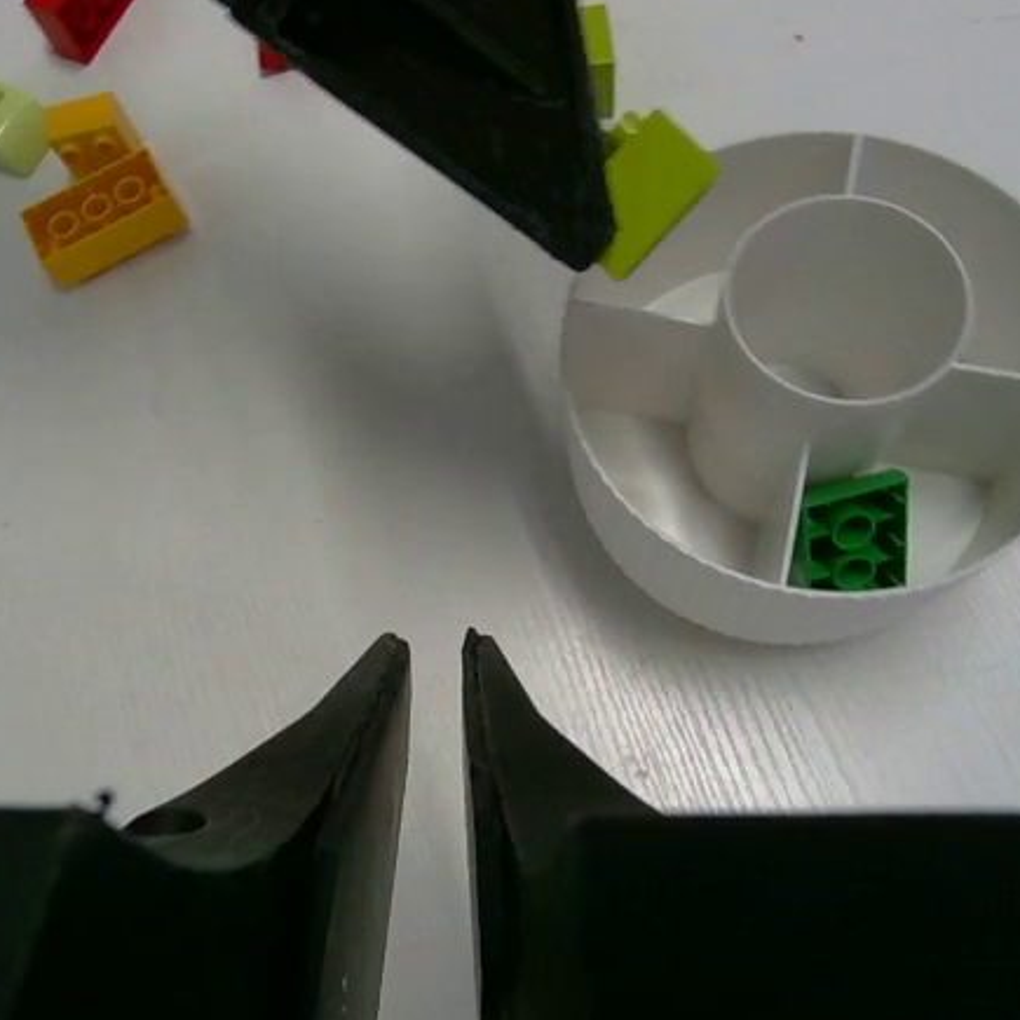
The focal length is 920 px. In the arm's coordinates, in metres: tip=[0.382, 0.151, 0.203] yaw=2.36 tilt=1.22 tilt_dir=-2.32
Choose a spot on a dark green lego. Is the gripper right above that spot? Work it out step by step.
Dark green lego: pixel (852, 528)
Where the gripper would land: (502, 776)
Offset right in the image ≈ 0.110 m
Offset up in the image ≈ 0.065 m
Image right, in the arm's axes = (cos(yaw), sin(yaw)) = (cos(2.36), sin(2.36)) = (-0.710, 0.704)
Image up, in the arm's axes = (-sin(yaw), cos(yaw)) = (-0.704, -0.710)
Move = offset right × image right + offset up × image up = 0.110 × (-0.710, 0.704) + 0.065 × (-0.704, -0.710) = (-0.124, 0.031) m
Goal = tip + move = (0.382, 0.151) + (-0.124, 0.031) = (0.258, 0.182) m
Length of the move = √((-0.124)² + 0.031²) = 0.128 m
Lined up (within 0.02 m)? 0.128 ≥ 0.02, so no
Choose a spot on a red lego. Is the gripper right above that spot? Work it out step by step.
Red lego: pixel (76, 12)
Where the gripper would land: (502, 776)
Offset right in the image ≈ -0.202 m
Offset up in the image ≈ 0.354 m
Image right, in the arm's axes = (cos(yaw), sin(yaw)) = (cos(2.36), sin(2.36)) = (-0.710, 0.704)
Image up, in the arm's axes = (-sin(yaw), cos(yaw)) = (-0.704, -0.710)
Move = offset right × image right + offset up × image up = -0.202 × (-0.710, 0.704) + 0.354 × (-0.704, -0.710) = (-0.106, -0.394) m
Goal = tip + move = (0.382, 0.151) + (-0.106, -0.394) = (0.276, -0.243) m
Length of the move = √((-0.106)² + (-0.394)²) = 0.408 m
Lined up (within 0.02 m)? 0.408 ≥ 0.02, so no
